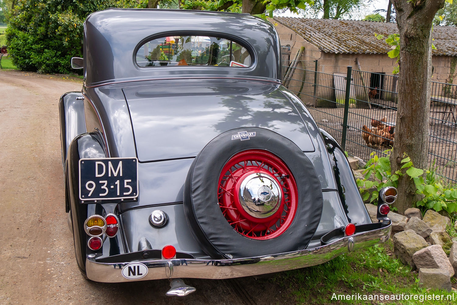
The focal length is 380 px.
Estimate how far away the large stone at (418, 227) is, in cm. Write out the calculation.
Edge pixels: (407, 222), (431, 231)
Physical span ≈ 25.4 cm
Span in pixels = √((431 − 407)² + (231 − 222)²) = 26 px
Depth = focal length × physical span ÷ span in pixels = 380 × 25.4 ÷ 26 = 371.2 cm
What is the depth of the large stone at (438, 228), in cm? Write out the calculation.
Edge pixels: (431, 227), (445, 227)
Physical span ≈ 14.1 cm
Span in pixels = 445 − 431 = 14 px
Depth = focal length × physical span ÷ span in pixels = 380 × 14.1 ÷ 14 = 382.7 cm
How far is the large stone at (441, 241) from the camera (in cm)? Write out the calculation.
Edge pixels: (430, 233), (451, 247)
Physical span ≈ 22.7 cm
Span in pixels = √((451 − 430)² + (247 − 233)²) = 25 px
Depth = focal length × physical span ÷ span in pixels = 380 × 22.7 ÷ 25 = 345.0 cm
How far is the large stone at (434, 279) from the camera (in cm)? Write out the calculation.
Edge pixels: (418, 276), (450, 281)
Physical span ≈ 24.8 cm
Span in pixels = √((450 − 418)² + (281 − 276)²) = 32 px
Depth = focal length × physical span ÷ span in pixels = 380 × 24.8 ÷ 32 = 294.5 cm
